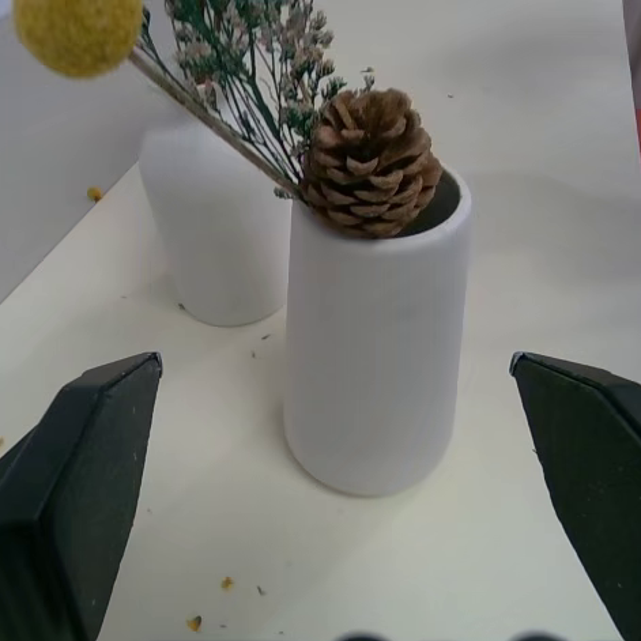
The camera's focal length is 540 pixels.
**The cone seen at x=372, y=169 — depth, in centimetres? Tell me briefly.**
The z-distance from the camera to the cone seen at x=372, y=169 is 12.9 cm.

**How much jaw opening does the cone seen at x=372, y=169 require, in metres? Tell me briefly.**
The cone seen at x=372, y=169 is approximately 0.034 m in width.

